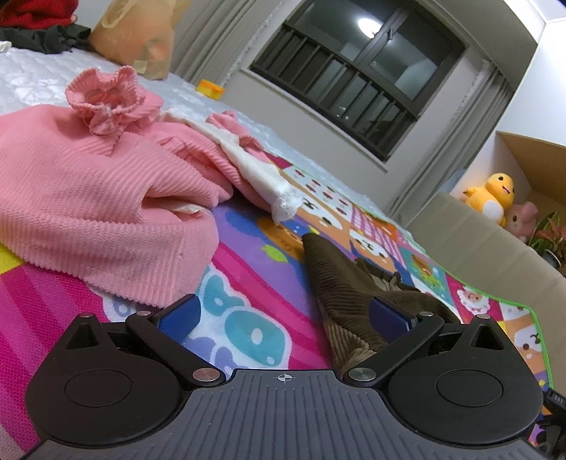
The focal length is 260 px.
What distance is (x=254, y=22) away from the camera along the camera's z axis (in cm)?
156.1

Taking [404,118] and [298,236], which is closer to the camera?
[298,236]

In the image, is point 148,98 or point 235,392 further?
point 148,98

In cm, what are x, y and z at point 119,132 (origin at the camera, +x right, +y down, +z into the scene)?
(-13.3, -8.2, 17.2)

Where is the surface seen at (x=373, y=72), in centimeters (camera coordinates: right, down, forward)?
(74.2, -134.5, 181.2)

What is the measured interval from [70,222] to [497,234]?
1.151 metres

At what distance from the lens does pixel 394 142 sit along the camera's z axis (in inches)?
80.01

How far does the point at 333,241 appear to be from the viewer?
395 mm

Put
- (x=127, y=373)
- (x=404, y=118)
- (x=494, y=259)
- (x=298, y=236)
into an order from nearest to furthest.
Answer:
1. (x=127, y=373)
2. (x=298, y=236)
3. (x=494, y=259)
4. (x=404, y=118)

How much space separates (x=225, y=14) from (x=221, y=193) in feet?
7.051

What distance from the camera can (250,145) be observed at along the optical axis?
369mm

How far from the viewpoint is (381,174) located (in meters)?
2.067

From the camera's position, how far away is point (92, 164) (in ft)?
0.363

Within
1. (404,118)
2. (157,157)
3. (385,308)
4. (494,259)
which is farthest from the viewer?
(404,118)

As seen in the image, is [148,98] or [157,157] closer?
[157,157]

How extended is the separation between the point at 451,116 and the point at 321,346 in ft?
7.894

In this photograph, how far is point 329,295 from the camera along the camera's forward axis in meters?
0.206

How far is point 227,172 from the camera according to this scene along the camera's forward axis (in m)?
0.254

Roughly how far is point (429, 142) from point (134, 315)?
7.770ft

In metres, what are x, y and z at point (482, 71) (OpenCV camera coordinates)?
(1.796, -1.475, 1.538)

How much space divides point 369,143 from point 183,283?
7.250 feet

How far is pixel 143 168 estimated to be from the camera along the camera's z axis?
5.17 inches

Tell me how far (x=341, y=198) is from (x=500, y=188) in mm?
1074
